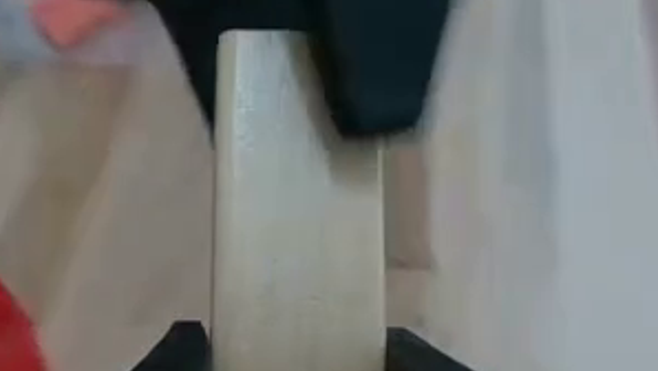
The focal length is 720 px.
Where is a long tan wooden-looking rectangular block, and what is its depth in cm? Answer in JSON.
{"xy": [299, 250], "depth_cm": 10.1}
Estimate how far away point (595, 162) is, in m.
0.306
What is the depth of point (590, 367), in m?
0.254
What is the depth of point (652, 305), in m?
0.262
